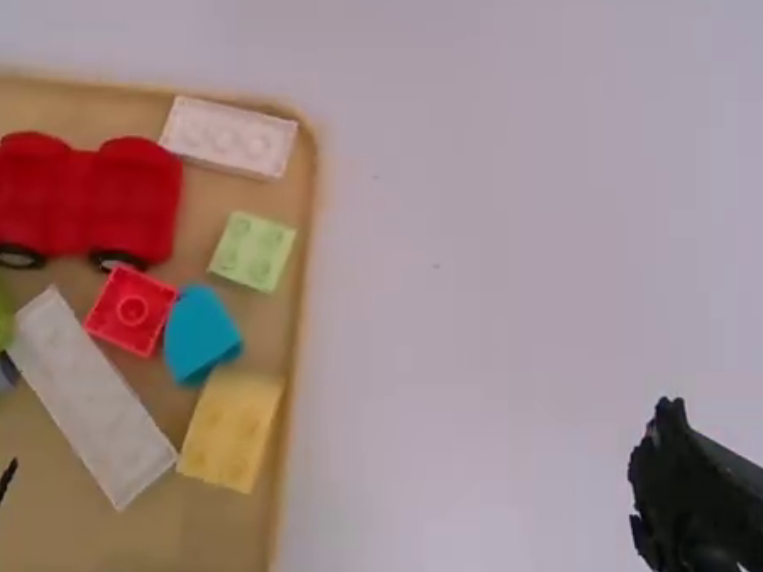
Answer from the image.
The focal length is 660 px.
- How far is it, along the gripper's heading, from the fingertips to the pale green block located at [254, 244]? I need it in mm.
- About 197 mm.
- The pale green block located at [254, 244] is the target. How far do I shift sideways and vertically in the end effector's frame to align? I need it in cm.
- Shift 2.4 cm left and 7.3 cm down.
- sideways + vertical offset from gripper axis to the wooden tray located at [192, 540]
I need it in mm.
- Go 48 mm left and 170 mm down.
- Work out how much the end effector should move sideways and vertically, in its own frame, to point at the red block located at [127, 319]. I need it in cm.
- In gripper coordinates, pointing the fingers straight at the red block located at [127, 319] calls for a shift of 7.8 cm left and 9.4 cm down.
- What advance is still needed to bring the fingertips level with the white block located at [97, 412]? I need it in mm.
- I'd say 143 mm.
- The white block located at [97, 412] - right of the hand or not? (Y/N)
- N
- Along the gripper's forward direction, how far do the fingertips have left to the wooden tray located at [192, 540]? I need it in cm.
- Still 11.7 cm.
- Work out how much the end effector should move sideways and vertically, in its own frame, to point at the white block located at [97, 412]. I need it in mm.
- It's 88 mm left and 124 mm down in the gripper's frame.
